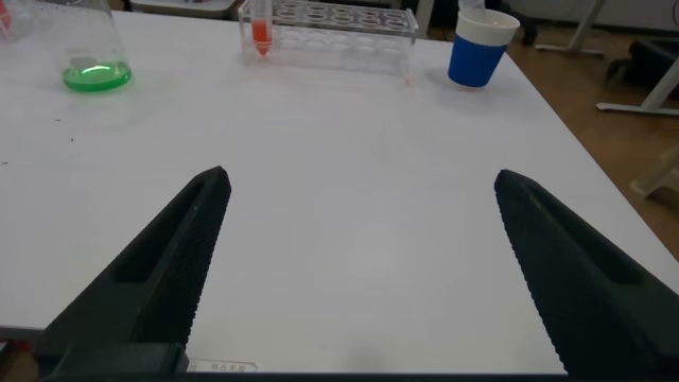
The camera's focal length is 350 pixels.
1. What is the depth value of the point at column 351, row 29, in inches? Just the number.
18.7
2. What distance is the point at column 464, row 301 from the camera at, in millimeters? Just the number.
252
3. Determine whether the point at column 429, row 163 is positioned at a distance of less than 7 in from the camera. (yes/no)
no
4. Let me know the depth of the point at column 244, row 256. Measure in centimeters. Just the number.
26.5
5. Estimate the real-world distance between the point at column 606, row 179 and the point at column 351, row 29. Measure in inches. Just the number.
14.2
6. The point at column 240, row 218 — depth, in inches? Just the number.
11.5
